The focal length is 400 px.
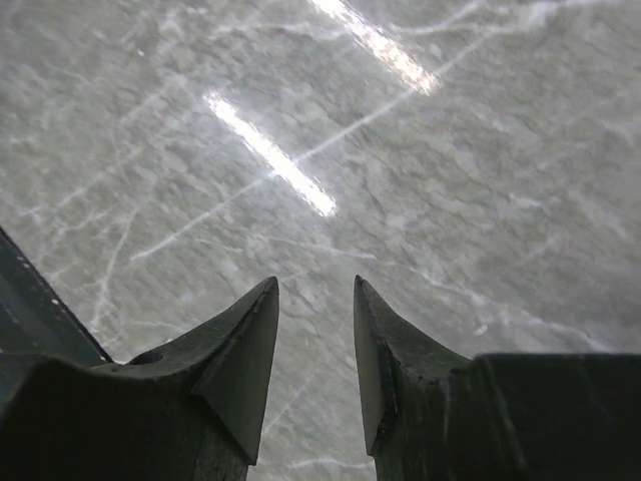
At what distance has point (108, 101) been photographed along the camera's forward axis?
0.333 meters

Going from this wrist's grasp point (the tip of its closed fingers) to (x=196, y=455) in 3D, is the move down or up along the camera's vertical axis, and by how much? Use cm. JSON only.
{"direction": "down", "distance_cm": 2.0}

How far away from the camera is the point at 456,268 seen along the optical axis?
252 millimetres

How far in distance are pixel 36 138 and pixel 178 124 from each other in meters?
0.173

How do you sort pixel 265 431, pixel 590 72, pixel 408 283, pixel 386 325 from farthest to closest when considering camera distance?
1. pixel 265 431
2. pixel 408 283
3. pixel 590 72
4. pixel 386 325

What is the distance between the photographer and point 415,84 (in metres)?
0.242

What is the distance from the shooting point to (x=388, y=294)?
0.271m

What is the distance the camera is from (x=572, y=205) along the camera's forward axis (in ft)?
0.730

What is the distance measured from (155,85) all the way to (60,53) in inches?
4.39

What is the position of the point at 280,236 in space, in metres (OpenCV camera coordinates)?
(-0.035, -0.001, 0.293)

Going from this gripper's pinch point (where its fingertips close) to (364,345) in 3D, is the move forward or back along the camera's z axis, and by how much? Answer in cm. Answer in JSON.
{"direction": "back", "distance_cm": 4.0}

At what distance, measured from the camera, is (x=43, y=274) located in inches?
15.82

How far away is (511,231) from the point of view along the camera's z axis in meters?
0.236

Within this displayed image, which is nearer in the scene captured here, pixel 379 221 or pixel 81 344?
pixel 379 221

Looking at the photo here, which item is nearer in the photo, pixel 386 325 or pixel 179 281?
pixel 386 325

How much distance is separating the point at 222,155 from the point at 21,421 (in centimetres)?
28.4

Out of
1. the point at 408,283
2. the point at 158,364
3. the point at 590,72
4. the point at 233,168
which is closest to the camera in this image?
the point at 158,364

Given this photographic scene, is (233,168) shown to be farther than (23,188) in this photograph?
No

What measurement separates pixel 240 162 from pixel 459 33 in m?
0.169

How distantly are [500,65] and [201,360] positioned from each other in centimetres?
22.9

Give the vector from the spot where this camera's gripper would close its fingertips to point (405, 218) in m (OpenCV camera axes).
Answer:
(0.056, -0.031, 0.109)

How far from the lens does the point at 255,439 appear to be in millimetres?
111

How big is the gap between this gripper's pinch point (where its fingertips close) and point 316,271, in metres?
0.138

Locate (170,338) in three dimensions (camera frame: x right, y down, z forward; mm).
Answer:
(-141, 89, 351)

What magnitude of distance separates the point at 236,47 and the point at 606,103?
236 millimetres

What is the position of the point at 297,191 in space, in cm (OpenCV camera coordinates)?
(-2.2, -3.3, 28.3)

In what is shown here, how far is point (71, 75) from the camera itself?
1.126ft
